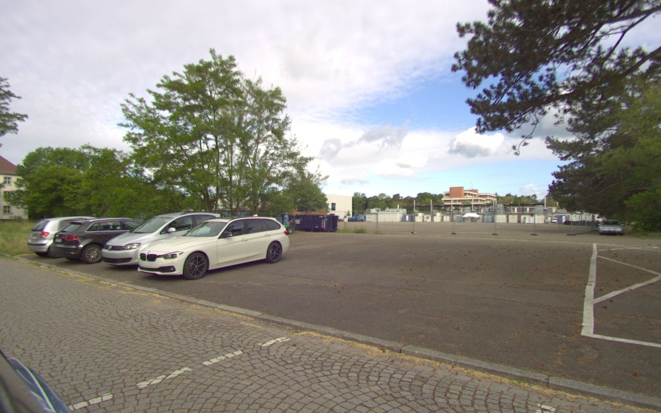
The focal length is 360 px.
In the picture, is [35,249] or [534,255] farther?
[35,249]

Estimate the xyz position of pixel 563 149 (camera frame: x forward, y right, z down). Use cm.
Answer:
(4056, 2591, -614)

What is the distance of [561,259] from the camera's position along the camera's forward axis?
1080 cm

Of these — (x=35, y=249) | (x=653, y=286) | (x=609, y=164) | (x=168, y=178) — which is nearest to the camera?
(x=653, y=286)

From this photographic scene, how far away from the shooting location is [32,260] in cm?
1320

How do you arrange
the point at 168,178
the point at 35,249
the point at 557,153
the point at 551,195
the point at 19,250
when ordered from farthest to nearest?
the point at 551,195, the point at 557,153, the point at 168,178, the point at 19,250, the point at 35,249

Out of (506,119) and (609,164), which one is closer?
(506,119)

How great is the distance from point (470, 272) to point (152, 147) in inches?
566

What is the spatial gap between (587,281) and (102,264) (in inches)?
481

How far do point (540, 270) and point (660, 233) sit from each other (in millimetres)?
31697

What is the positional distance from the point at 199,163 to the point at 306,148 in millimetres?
10297

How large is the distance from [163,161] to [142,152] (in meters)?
1.32

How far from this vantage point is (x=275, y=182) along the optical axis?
23459mm

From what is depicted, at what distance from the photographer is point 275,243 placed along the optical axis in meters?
11.3

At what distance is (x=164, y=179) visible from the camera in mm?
20036

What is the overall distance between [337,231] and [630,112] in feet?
90.8

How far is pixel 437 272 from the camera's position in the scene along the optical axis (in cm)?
907

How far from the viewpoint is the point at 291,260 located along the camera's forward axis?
458 inches

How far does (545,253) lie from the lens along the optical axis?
481 inches

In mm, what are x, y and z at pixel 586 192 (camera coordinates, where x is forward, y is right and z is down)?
(38494, 27017, -1444)

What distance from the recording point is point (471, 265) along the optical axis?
32.8ft

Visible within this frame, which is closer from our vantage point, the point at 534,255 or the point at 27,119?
the point at 534,255

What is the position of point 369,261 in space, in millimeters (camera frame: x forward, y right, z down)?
(10992, 1187, 1654)
